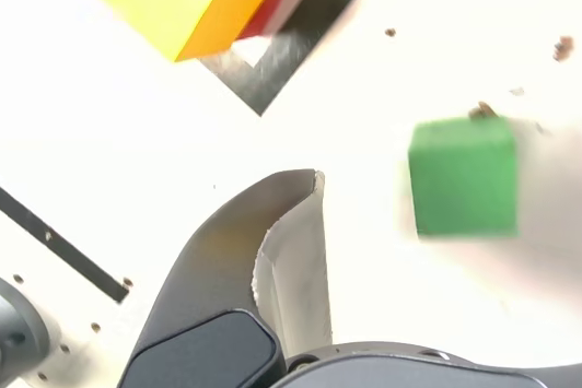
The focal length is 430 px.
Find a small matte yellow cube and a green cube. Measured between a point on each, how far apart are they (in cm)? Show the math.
Small matte yellow cube: pixel (189, 0), depth: about 12.4 cm
Green cube: pixel (462, 159), depth: about 16.3 cm
Gap across the image: about 10.1 cm
Depth gap = 16.3 - 12.4 = 3.9 cm
Total distance = sqrt(gap across the image^2 + depth gap^2) = sqrt(10.1^2 + 3.9^2) = 10.8 cm
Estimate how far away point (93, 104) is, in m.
0.24
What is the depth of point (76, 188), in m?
0.27
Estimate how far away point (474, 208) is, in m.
0.17
